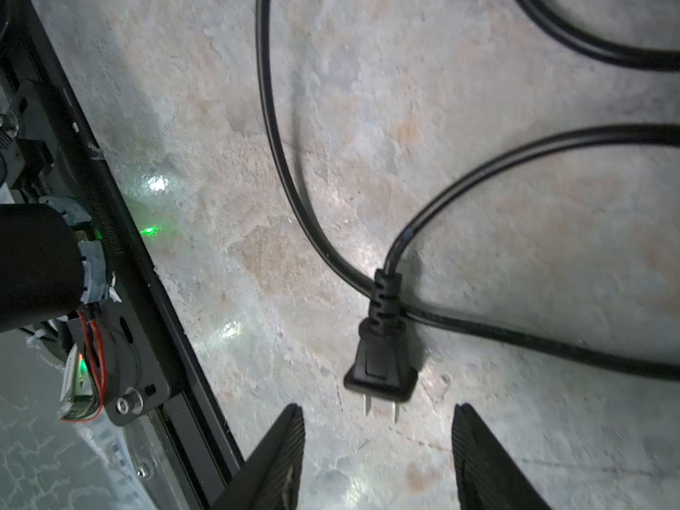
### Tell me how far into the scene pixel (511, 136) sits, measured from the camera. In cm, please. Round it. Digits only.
10

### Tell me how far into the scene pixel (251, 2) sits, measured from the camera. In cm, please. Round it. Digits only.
14

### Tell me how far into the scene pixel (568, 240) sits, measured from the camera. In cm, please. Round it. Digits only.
10

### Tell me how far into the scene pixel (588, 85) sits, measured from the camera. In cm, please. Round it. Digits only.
9

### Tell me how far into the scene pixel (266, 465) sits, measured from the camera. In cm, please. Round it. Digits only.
7

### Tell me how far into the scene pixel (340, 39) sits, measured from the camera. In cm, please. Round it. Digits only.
12

